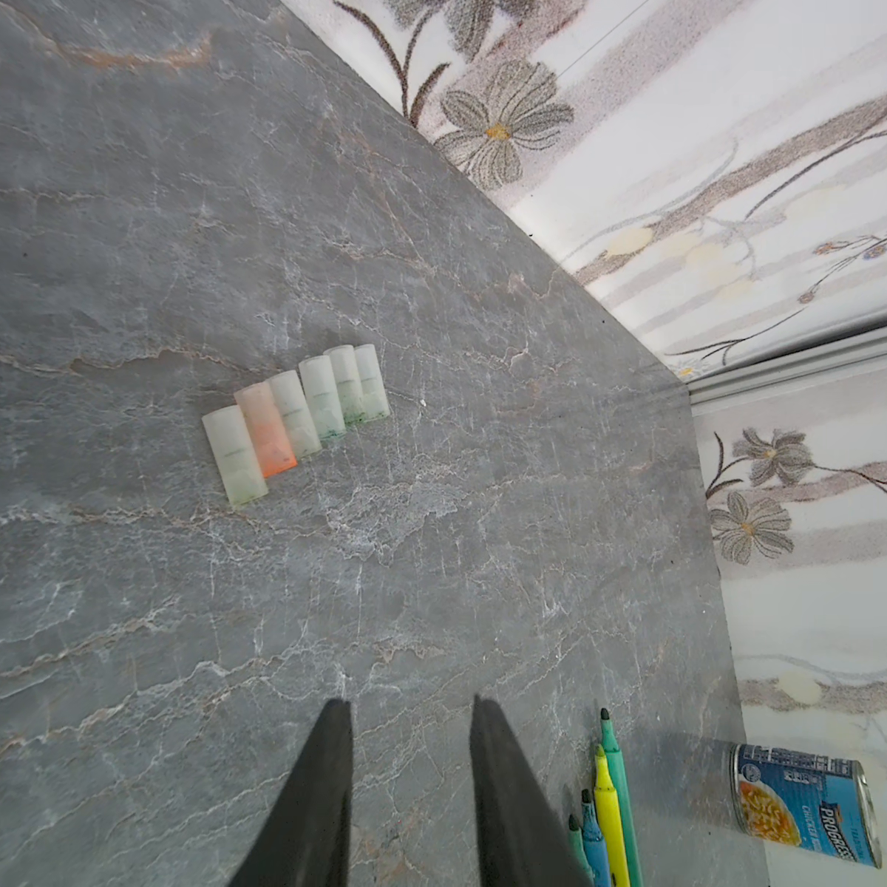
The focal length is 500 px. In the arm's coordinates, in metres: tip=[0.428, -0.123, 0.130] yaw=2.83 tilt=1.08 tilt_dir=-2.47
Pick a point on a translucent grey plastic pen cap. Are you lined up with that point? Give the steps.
Translucent grey plastic pen cap: at (318, 377)
Spot straight below the gripper: (164, 687)
Offset right in the picture: about 0.044 m
Offset up in the picture: about 0.121 m
Picture right, in the arm's axes = (cos(yaw), sin(yaw)) = (cos(2.83), sin(2.83)) = (-0.952, 0.307)
Picture up, in the arm's axes = (-sin(yaw), cos(yaw)) = (-0.307, -0.952)
Move = offset right * picture right + offset up * picture up = 0.044 * (-0.952, 0.307) + 0.121 * (-0.307, -0.952) = (-0.079, -0.102) m
New position = tip + move = (0.428, -0.123) + (-0.079, -0.102) = (0.349, -0.225) m
Length of the move = sqrt((-0.079)^2 + (-0.102)^2) = 0.129 m
Lined up (within 0.02 m)? 0.129 >= 0.02, so no
